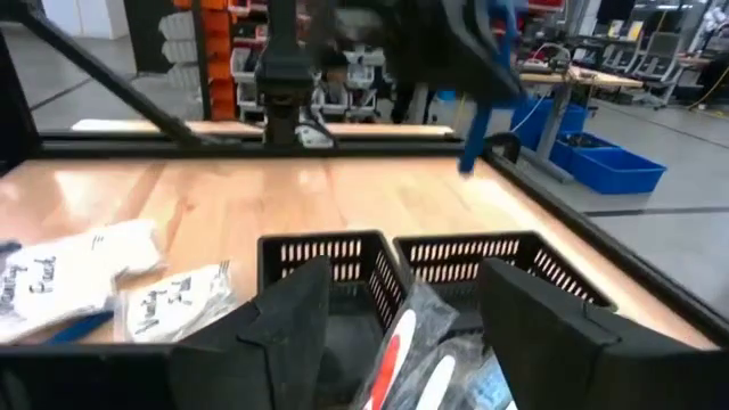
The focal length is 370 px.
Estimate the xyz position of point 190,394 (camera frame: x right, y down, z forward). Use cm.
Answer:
(-1.9, 2.0, 3.8)

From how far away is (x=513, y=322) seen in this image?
0.275ft

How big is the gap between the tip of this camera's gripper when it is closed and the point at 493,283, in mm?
27

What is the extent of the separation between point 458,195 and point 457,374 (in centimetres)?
37.9

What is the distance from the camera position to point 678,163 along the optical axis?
132.75 inches

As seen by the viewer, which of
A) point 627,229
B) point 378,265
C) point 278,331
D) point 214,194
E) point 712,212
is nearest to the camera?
point 278,331

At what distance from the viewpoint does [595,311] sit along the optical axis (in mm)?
70

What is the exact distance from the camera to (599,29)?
474.0 cm

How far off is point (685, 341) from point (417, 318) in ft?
0.960

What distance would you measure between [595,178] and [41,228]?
3.144m

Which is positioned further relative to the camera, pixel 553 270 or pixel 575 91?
pixel 575 91

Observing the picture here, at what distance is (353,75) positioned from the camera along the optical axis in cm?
217.9

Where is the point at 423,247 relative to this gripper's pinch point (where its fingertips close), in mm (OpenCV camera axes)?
(41, 20, 238)

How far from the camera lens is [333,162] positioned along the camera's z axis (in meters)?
0.615

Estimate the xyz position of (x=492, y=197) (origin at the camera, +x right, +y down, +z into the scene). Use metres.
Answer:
(0.190, -0.014, 0.564)

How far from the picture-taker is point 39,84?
10.300 feet

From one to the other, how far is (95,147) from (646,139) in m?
4.827

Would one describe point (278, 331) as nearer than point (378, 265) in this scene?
Yes

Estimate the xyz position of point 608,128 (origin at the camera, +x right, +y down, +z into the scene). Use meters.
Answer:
(2.749, -0.902, 4.185)

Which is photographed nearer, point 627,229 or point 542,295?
point 542,295

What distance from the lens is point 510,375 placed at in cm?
8.5

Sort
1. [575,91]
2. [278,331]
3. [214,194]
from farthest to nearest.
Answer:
[575,91] > [214,194] > [278,331]

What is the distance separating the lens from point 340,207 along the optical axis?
49.1cm

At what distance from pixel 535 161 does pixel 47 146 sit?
3250 mm

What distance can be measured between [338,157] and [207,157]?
21.1 centimetres

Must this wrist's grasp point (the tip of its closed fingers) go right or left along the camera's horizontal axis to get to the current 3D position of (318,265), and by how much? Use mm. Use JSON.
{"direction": "left", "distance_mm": 24}

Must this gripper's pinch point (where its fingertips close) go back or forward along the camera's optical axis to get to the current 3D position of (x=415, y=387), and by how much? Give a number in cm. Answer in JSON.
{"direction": "forward", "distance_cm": 8.6}
